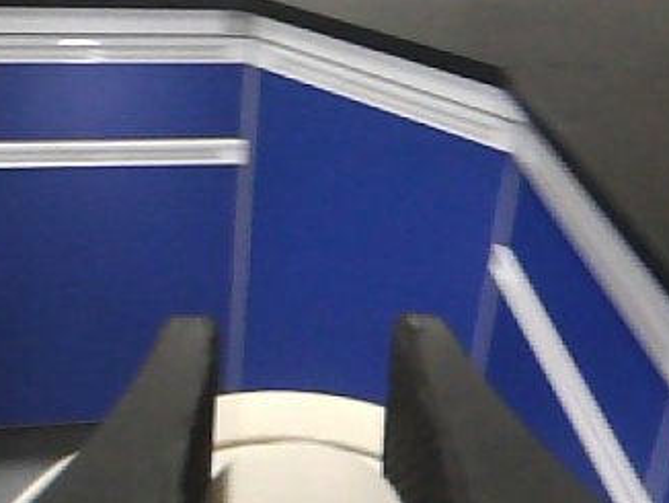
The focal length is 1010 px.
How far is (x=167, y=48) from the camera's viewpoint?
4.058 feet

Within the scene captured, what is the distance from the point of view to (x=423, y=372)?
10.4cm

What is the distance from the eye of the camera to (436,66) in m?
1.084

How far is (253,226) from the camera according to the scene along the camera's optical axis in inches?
53.92

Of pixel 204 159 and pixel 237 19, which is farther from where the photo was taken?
pixel 204 159

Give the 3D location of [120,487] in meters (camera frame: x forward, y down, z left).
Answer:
(0.082, 0.019, 0.017)

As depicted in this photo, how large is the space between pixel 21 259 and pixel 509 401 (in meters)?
0.672

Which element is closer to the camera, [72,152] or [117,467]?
[117,467]

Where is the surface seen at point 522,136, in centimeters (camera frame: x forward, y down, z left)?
(103.0, -11.7, -19.0)

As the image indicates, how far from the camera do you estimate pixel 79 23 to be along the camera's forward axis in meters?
1.201

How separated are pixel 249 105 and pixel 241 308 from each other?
31.7cm

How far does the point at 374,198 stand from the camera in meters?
1.212

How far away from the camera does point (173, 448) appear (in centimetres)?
8.9

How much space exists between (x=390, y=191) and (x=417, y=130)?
0.092 m

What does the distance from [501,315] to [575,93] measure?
0.276m

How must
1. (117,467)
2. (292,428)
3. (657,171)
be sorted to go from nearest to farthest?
(117,467) → (292,428) → (657,171)

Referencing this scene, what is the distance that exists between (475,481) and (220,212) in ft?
4.247

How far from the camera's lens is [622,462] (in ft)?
2.801

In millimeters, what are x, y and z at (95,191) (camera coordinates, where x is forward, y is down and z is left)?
(1325, -78, 316)

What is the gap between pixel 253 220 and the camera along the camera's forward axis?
136.4 cm

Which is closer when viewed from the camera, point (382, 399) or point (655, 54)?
point (655, 54)

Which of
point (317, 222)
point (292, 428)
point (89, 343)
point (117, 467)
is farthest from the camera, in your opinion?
point (89, 343)

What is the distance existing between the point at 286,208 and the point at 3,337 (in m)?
0.452
